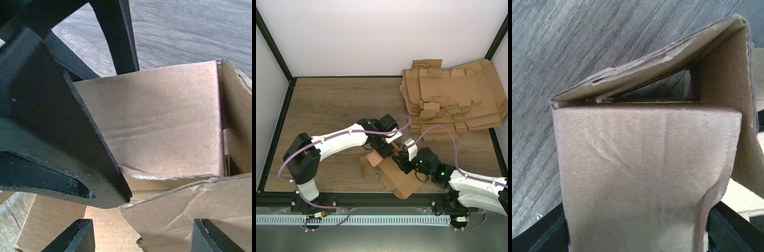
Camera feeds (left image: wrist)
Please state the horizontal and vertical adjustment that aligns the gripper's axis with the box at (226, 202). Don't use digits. three centimetres right / two centimetres up
